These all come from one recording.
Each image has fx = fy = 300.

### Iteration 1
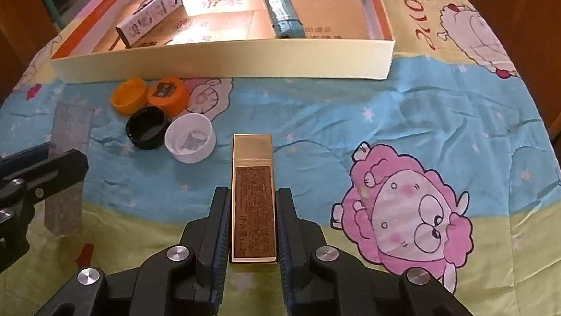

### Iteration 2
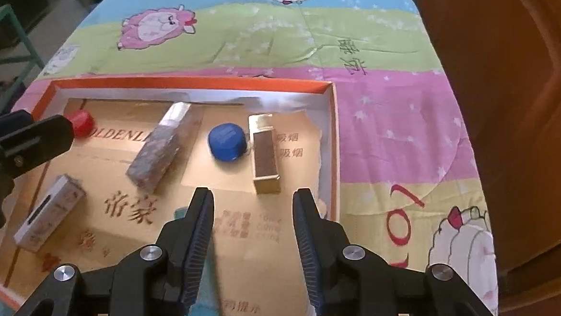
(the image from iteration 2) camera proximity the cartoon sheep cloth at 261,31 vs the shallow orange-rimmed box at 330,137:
shallow orange-rimmed box
